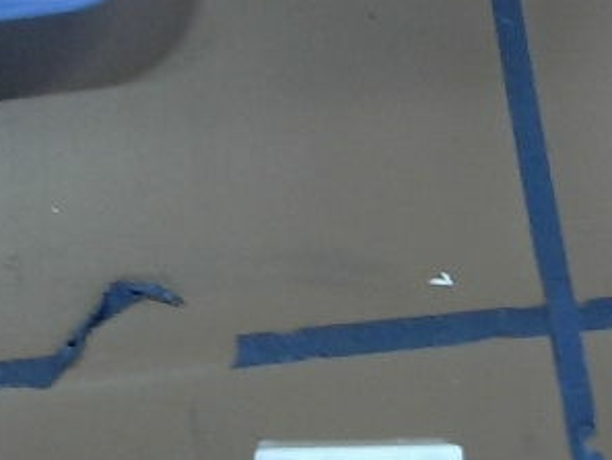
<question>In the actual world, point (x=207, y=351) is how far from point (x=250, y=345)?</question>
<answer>Around 0.014 m.</answer>
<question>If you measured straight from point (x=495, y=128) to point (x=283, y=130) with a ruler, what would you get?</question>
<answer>Around 0.070 m.</answer>
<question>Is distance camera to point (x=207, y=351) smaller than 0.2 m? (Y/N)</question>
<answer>N.</answer>
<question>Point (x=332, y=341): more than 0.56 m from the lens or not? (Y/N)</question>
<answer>N.</answer>
